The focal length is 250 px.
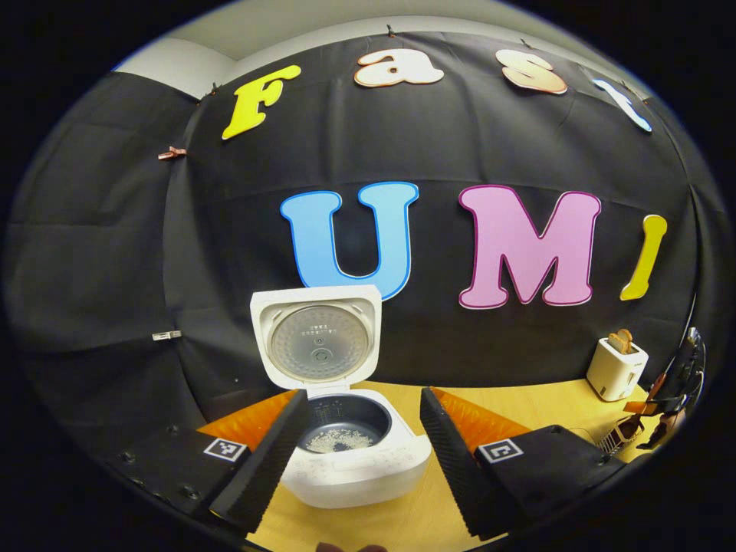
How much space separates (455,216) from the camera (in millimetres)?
488

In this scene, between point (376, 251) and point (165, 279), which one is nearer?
point (376, 251)

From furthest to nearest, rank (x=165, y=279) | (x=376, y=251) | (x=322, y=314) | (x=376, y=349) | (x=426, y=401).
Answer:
(x=165, y=279)
(x=376, y=251)
(x=376, y=349)
(x=322, y=314)
(x=426, y=401)

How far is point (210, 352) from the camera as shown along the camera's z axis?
0.707 metres

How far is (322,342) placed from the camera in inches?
18.14

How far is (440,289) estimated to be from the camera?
0.543m

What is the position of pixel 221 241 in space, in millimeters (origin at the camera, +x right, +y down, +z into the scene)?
(-457, -127, 666)

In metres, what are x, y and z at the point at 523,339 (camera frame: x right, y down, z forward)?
(0.407, 0.185, 0.531)

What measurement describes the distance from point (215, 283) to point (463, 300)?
755 mm

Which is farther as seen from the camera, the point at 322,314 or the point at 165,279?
the point at 165,279

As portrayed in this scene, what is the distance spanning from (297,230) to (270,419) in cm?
55.0

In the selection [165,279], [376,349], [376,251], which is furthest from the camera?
[165,279]

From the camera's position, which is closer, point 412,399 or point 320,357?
point 320,357

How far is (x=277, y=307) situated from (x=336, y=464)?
1.009 ft

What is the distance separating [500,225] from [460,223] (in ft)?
0.290

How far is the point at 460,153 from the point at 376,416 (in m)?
0.662

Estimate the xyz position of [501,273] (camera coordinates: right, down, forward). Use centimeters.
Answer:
(29.4, -0.8, 48.6)

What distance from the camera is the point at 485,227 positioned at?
46.9 centimetres

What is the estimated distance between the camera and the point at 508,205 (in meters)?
0.439

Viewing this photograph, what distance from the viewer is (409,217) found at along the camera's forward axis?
515 millimetres

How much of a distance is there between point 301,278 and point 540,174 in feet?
2.141

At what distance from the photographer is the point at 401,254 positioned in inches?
21.30

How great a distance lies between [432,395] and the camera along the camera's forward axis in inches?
4.97
